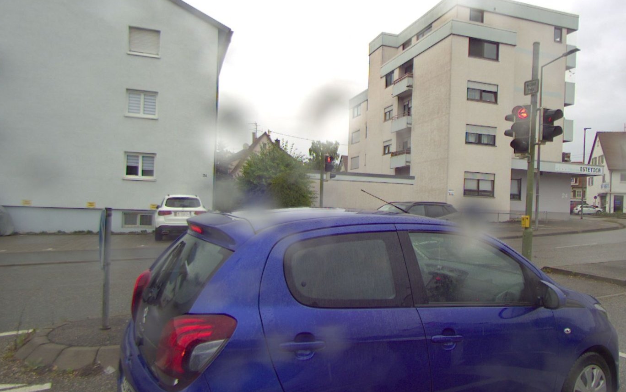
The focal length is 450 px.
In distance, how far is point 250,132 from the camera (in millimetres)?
69226

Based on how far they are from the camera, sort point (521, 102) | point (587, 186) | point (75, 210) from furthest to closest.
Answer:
point (587, 186) → point (75, 210) → point (521, 102)

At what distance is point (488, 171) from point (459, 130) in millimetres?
3437

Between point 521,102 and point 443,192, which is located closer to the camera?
point 521,102

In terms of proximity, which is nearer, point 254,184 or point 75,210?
point 254,184

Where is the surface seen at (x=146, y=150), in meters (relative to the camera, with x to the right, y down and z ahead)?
(-7.35, -1.91, 20.44)

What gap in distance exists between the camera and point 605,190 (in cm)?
6589

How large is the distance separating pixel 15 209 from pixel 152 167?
17.9ft

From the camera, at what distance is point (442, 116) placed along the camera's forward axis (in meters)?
29.4

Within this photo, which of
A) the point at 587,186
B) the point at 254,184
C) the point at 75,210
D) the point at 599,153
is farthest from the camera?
the point at 587,186

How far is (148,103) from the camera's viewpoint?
20613 mm

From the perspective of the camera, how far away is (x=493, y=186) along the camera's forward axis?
30.0m

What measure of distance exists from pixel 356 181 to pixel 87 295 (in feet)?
40.5

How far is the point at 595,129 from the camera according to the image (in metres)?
70.8

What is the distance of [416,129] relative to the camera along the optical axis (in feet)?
107

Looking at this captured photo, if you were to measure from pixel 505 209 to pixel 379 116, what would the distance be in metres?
13.7

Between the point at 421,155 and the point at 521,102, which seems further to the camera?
the point at 421,155

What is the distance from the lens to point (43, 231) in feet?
62.6

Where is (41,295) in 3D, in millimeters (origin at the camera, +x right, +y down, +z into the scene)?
(-11105, 3925, 19038)

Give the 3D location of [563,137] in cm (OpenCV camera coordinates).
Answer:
(1970, -444, 3457)

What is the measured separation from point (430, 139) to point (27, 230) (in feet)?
77.1

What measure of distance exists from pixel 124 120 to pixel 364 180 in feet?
35.3

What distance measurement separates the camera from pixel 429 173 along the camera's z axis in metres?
30.7
